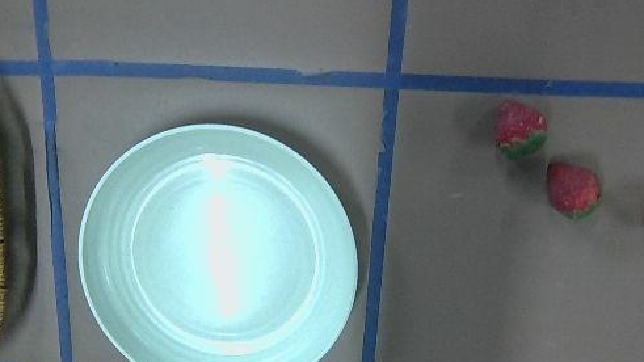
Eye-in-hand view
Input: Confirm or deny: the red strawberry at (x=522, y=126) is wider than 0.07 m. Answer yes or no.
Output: No
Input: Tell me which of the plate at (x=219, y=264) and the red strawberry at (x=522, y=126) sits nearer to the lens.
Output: The red strawberry is in front.
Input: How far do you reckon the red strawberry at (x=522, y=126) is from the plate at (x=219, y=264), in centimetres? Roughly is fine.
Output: Around 22 cm, point to point.
